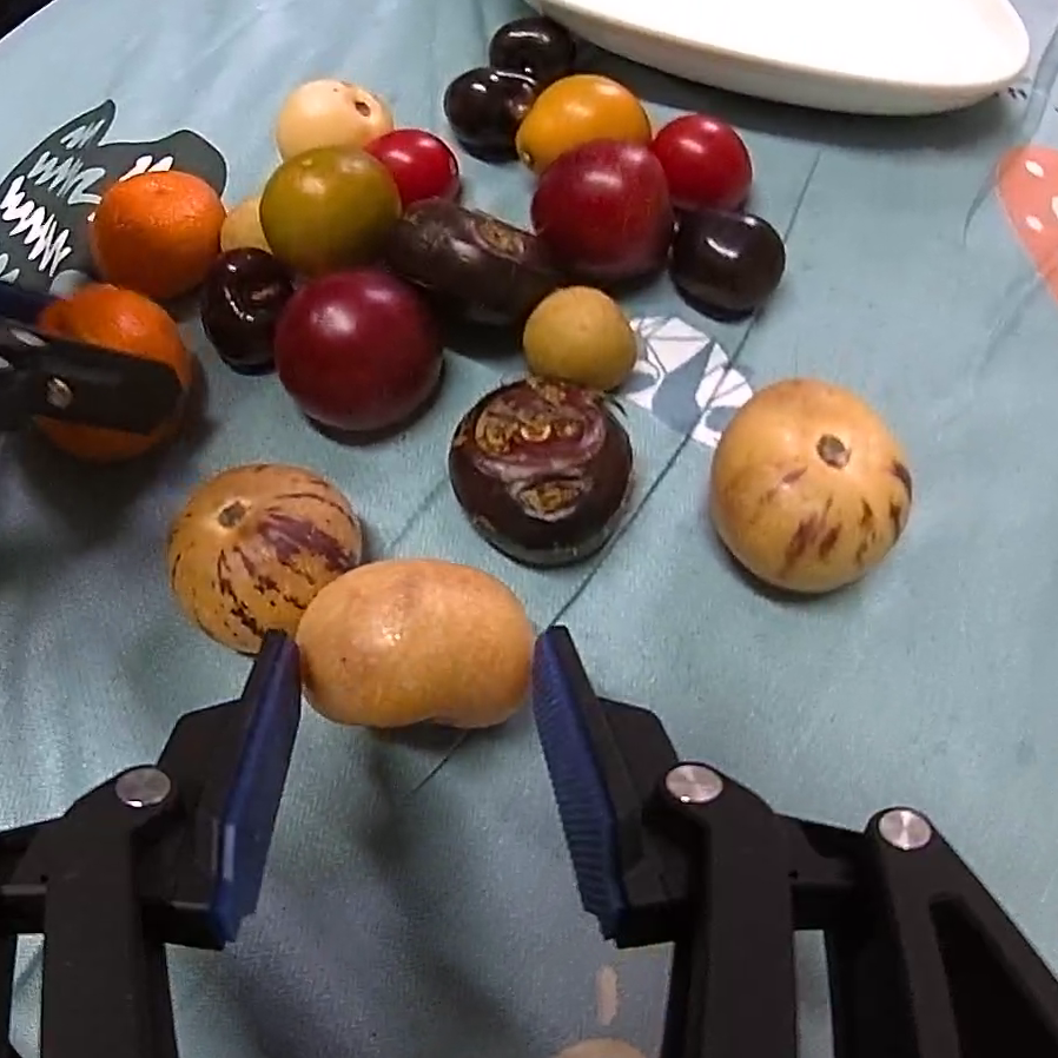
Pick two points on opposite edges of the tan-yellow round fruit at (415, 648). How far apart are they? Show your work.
Actual size ≈ 2.8 cm
Edges: (414, 560), (416, 722)
Apparent size = √((416 − 414)² + (722 − 560)²) = 162 px
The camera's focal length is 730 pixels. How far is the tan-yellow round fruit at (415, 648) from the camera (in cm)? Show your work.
Depth = focal length × actual size / apparent size = 730 × 2.8 / 162 = 12.6 cm
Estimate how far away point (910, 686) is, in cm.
13.0
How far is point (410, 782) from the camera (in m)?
0.14
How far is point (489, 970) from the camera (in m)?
0.12
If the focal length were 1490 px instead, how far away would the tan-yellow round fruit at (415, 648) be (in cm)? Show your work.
Depth = focal length × actual size / apparent size = 1490 × 2.8 / 162 = 25.8 cm
